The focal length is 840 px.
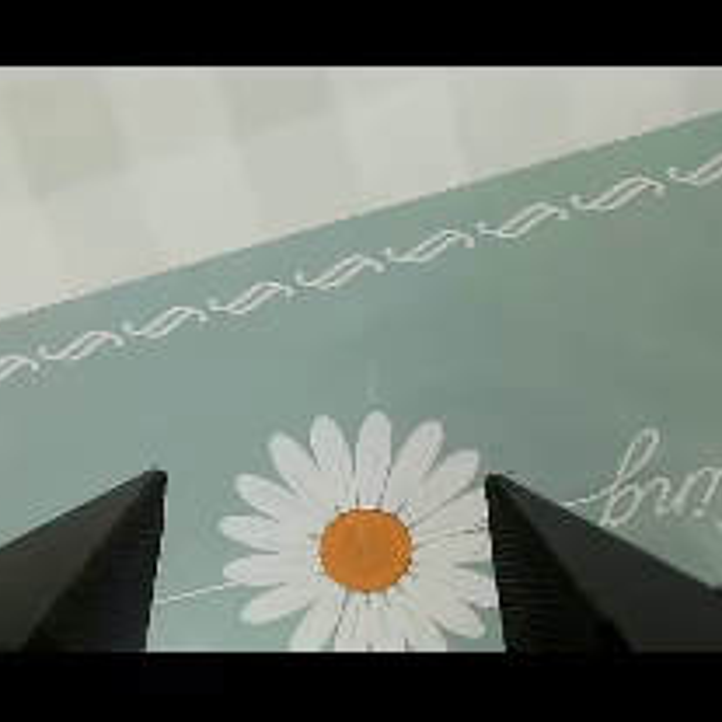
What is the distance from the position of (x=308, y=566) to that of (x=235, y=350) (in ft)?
0.309

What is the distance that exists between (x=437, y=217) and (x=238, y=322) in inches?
3.31

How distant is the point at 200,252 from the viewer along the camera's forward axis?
1.024 ft

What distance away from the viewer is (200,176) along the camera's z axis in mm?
306

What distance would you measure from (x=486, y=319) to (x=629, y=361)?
0.057 metres

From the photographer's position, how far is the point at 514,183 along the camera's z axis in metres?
0.305

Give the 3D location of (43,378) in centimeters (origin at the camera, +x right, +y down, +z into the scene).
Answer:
(-12.4, 0.7, 32.4)

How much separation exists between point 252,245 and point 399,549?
0.134 m

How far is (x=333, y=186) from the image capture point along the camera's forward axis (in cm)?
30.6

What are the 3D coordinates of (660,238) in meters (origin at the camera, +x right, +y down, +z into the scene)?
(0.109, -0.045, 0.310)

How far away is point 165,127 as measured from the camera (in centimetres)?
30.2

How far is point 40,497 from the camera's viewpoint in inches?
13.18

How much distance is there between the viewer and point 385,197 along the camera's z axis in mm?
307

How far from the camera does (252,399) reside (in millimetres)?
325

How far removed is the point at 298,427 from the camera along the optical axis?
32.7 cm

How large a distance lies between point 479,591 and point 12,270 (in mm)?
223

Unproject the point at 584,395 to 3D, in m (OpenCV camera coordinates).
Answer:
(0.085, 0.013, 0.323)

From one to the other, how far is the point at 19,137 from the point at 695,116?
0.795 ft
